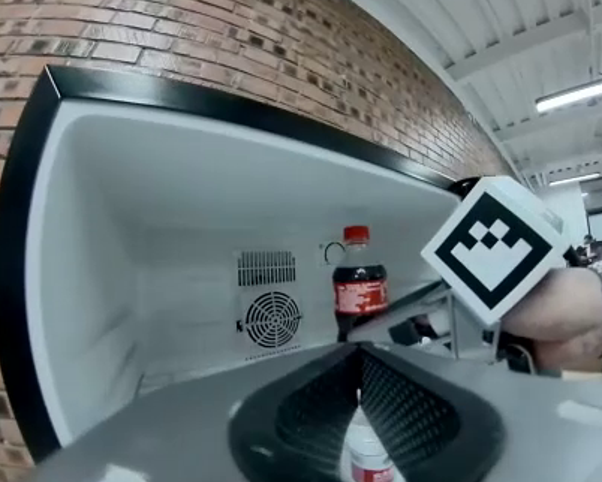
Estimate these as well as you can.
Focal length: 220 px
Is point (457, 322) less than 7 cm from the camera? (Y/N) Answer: N
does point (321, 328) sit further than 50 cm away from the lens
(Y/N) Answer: N
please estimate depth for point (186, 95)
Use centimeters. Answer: The camera is 10.6 cm from point (186, 95).
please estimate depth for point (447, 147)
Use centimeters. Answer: 113.0 cm or so.
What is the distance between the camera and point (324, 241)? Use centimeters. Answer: I'd estimate 38.3 cm.
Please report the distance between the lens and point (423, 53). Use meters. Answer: That's 1.169 m.
